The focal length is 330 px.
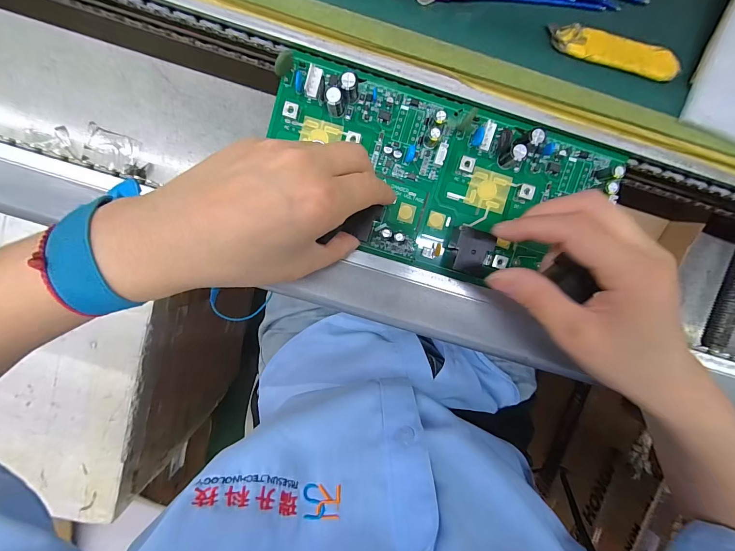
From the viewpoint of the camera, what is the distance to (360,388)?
10.37 inches

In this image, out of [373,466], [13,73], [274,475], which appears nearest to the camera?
[274,475]

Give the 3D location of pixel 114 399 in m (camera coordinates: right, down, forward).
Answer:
(-0.388, 0.190, 0.500)

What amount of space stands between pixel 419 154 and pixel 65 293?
0.217 m

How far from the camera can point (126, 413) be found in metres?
0.503

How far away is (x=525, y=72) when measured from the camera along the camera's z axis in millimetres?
222

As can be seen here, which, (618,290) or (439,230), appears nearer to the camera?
(618,290)

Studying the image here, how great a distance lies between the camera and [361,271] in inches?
9.36

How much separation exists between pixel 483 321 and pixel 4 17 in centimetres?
52.9

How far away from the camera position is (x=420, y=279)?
0.788 ft

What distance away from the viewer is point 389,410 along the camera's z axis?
0.813 feet

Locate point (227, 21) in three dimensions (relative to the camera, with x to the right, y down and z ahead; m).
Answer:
(-0.098, -0.179, 0.229)

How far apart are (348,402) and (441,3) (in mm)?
292

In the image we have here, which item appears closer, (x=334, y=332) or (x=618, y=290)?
(x=618, y=290)

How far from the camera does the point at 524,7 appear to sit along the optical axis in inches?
8.85

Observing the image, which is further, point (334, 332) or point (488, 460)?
point (334, 332)

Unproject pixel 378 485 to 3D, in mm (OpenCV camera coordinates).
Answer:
(7, 130, 201)

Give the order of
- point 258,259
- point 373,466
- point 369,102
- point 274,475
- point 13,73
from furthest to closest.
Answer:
1. point 13,73
2. point 369,102
3. point 373,466
4. point 274,475
5. point 258,259

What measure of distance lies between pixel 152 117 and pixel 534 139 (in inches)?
14.17

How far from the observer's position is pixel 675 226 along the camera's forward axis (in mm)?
339

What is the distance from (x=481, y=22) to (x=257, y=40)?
0.522 feet

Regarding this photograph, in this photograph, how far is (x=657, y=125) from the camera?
22.7cm

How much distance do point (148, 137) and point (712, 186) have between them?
504 millimetres
